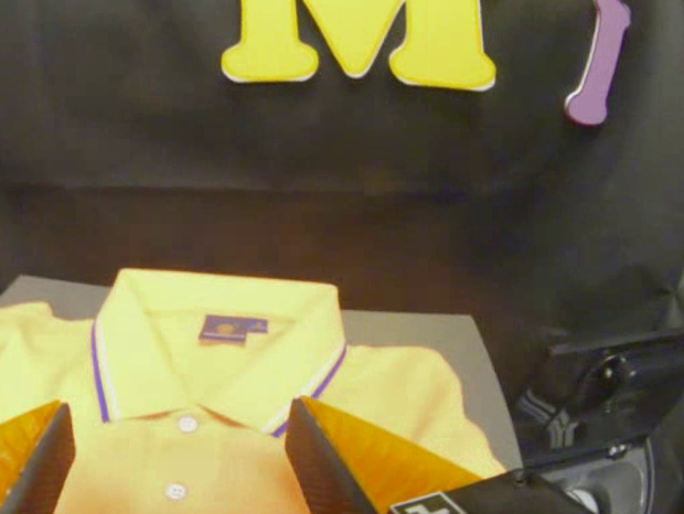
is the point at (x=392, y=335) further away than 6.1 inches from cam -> Yes.
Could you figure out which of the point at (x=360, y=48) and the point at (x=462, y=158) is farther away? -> The point at (x=462, y=158) is farther.
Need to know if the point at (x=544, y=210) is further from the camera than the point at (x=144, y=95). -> Yes.
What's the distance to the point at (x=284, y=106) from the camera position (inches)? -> I'd say 20.8 inches.
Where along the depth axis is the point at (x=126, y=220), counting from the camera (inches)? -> I'd estimate 22.7 inches.
